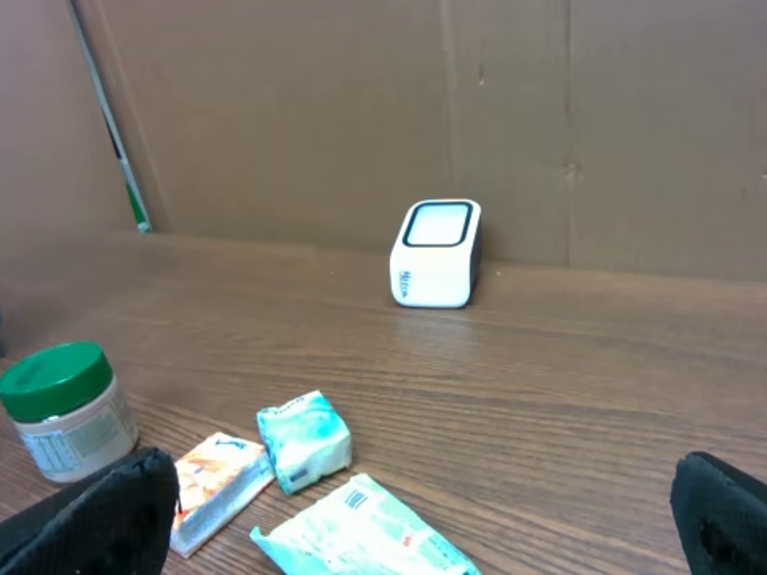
Prompt: Given the gripper's current pointing direction, how far ahead of the fingertips is the green-lidded container @ [58, 388]?
A: 21.2 centimetres
B: 11.5 centimetres
Response: A

Prompt: distance left right from fingers to the green-lidded container @ [58, 388]?
A: left 25.1 centimetres
B: right 25.1 centimetres
Response: A

